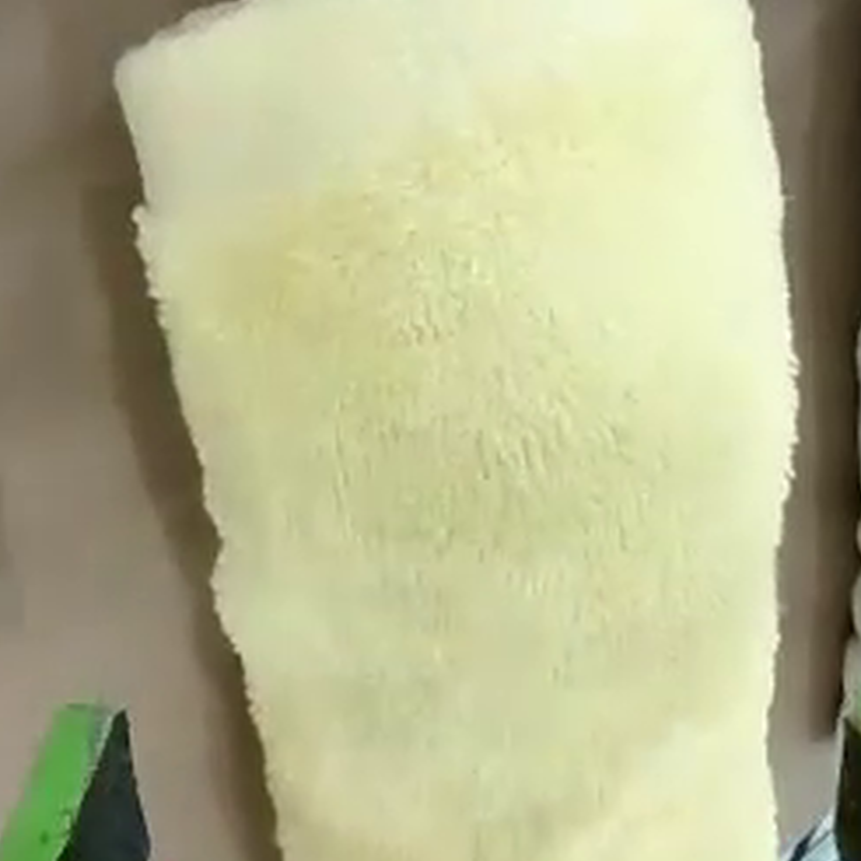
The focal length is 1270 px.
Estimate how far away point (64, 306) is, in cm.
16.7
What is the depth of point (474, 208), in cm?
12.7
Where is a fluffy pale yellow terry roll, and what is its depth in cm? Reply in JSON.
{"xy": [460, 222], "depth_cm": 12.7}
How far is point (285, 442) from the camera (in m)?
0.146
